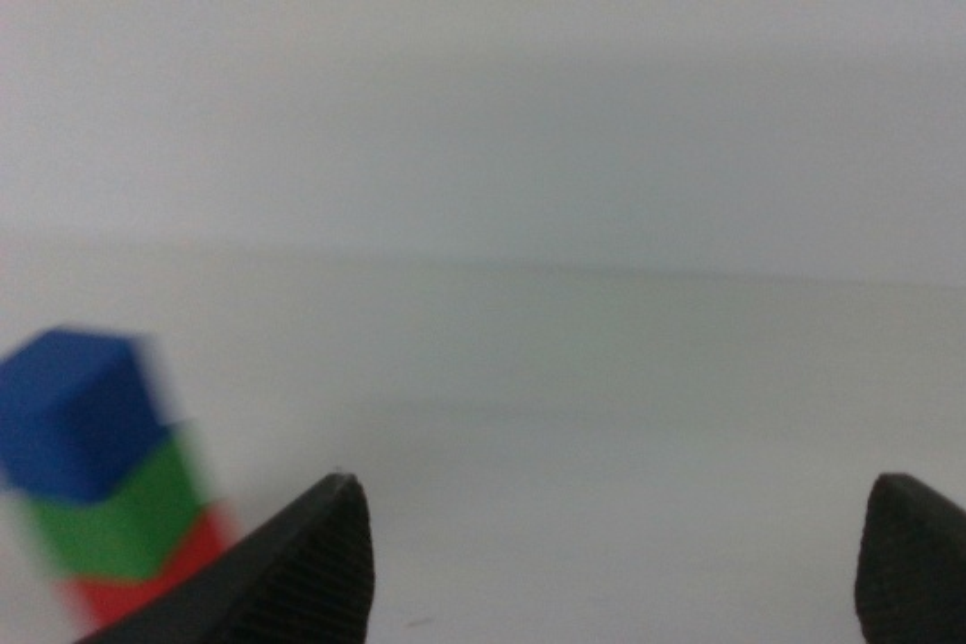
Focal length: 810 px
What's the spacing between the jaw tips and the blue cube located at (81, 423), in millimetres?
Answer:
285
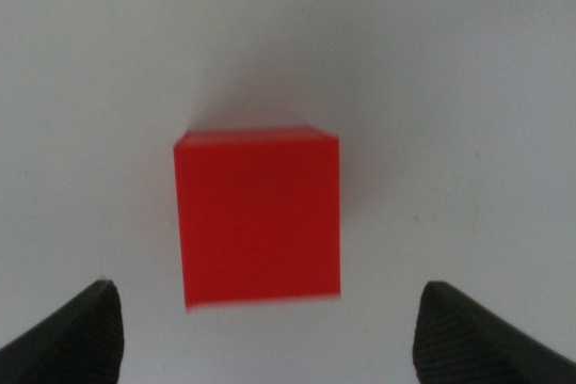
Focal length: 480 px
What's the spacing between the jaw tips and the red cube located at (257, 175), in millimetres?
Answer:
43
